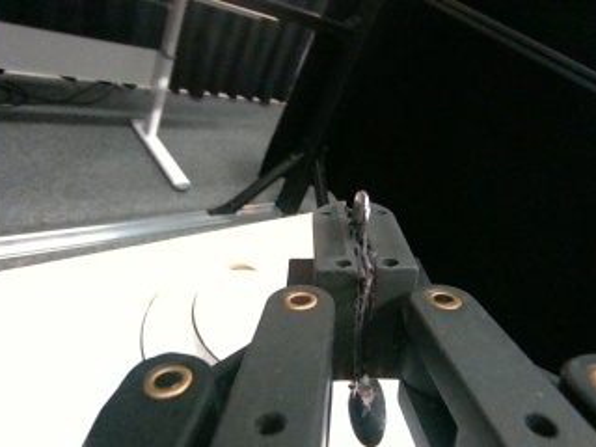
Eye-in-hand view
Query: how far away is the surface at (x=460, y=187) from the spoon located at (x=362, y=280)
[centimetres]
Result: It's about 122.8 centimetres.
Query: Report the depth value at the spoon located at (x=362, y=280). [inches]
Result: 3.1 inches, roughly.
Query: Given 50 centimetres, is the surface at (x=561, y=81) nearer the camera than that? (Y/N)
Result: N
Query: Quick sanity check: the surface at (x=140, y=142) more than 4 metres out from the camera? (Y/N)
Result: N
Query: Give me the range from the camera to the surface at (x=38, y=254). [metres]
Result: Roughly 1.153 metres.
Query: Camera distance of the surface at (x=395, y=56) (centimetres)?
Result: It's roughly 134.6 centimetres from the lens.
